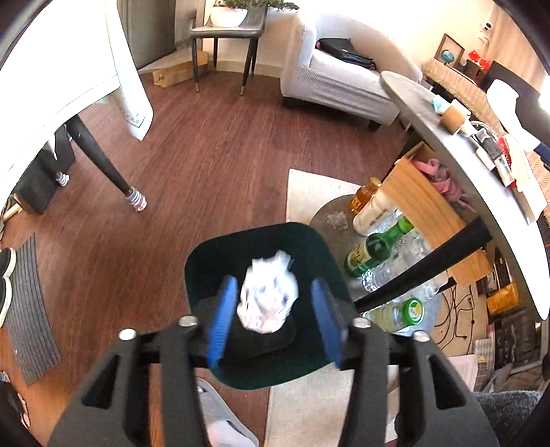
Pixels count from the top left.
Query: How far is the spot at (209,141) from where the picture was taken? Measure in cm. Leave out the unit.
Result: 83.0
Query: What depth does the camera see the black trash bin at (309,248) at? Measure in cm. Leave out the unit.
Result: 36.0
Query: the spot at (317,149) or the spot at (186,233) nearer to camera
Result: spot at (186,233)
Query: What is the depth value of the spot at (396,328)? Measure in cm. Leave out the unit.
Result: 30.7
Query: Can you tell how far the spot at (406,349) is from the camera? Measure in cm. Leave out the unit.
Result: 6.1
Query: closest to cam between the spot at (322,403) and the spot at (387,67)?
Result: spot at (322,403)
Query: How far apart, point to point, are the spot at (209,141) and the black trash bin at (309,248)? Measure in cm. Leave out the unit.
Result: 70.7
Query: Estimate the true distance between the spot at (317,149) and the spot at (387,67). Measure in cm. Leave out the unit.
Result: 74.4
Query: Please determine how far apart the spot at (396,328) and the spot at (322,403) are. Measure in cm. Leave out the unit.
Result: 31.6
